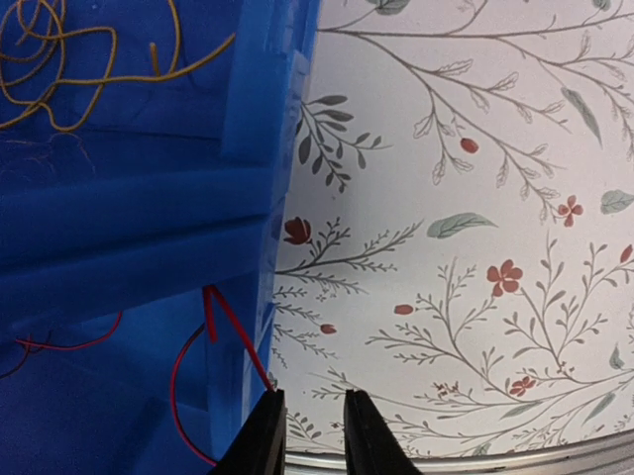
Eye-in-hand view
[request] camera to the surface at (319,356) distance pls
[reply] 160 mm
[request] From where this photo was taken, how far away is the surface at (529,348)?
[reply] 150 mm
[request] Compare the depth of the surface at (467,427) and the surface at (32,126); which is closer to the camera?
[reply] the surface at (32,126)
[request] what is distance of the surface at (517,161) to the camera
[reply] 124 mm
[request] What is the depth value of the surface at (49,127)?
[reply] 131 mm
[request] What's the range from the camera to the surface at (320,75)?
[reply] 123 mm
